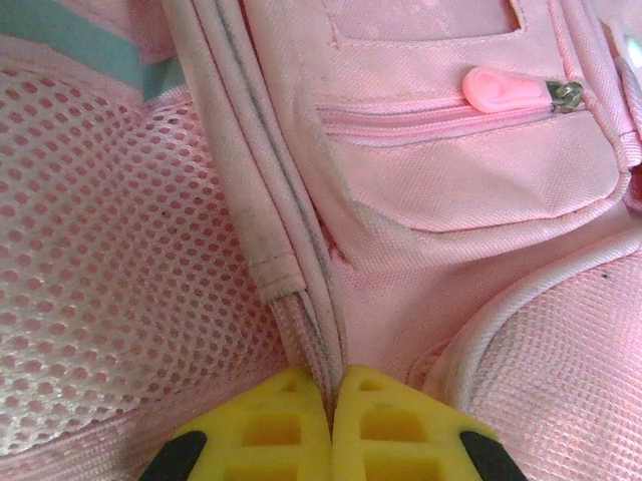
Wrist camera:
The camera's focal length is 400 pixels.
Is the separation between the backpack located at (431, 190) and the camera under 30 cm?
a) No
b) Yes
b) Yes
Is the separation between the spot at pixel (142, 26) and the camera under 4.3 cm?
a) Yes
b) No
b) No
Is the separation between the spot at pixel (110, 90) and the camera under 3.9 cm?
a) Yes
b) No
b) No
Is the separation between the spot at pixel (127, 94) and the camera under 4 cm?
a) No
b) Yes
a) No
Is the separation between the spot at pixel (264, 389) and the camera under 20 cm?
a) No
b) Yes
b) Yes
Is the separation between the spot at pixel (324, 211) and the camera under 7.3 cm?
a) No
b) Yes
a) No
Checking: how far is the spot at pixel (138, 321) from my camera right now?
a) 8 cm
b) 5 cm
a) 8 cm
